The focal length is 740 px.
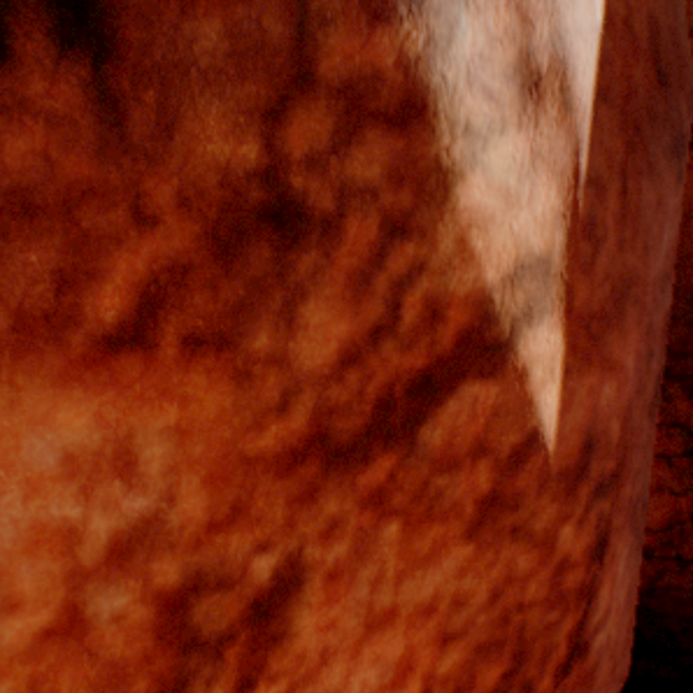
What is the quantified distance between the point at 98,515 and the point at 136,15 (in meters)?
1.12

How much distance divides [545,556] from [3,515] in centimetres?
219

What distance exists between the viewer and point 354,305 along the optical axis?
2.06 m

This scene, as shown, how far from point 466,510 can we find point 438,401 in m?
0.48

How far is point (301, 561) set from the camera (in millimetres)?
2202

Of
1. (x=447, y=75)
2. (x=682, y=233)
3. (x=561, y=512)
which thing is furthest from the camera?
(x=682, y=233)

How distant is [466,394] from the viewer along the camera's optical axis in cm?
248

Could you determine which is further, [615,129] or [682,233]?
[682,233]

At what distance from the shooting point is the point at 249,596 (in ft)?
6.91

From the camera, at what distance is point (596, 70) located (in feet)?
10.6

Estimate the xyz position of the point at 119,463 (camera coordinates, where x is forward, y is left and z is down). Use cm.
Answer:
(171, 55, 28)

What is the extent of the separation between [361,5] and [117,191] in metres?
0.76

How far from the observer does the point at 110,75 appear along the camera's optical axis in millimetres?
1465

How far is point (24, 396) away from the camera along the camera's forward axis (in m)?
1.52

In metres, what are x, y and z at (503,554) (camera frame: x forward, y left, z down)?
(2.88, -0.56, 0.78)

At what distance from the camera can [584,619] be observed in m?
3.54

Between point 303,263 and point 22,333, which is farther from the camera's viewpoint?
point 303,263

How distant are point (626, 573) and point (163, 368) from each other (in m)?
3.36

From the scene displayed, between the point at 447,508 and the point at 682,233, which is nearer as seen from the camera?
the point at 447,508

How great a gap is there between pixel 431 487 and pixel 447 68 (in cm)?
128

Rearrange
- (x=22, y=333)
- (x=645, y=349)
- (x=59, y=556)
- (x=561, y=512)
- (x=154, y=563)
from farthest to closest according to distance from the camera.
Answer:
(x=645, y=349), (x=561, y=512), (x=154, y=563), (x=59, y=556), (x=22, y=333)

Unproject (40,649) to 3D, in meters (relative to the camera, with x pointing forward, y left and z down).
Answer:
(1.71, 0.75, 0.74)

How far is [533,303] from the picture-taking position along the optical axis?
2.71 m
